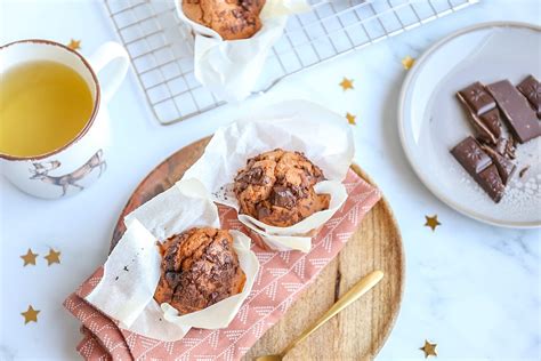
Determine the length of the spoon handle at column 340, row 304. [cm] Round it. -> 9 centimetres
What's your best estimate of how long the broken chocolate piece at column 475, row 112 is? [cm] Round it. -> 5 centimetres
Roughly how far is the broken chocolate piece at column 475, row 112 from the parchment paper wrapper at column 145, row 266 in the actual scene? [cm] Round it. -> 30 centimetres
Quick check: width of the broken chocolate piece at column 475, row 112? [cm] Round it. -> 2 centimetres
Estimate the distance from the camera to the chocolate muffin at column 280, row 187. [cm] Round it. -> 79 centimetres
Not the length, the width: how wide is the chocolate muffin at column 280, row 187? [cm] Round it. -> 7 centimetres
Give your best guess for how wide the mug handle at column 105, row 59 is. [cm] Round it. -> 3 centimetres
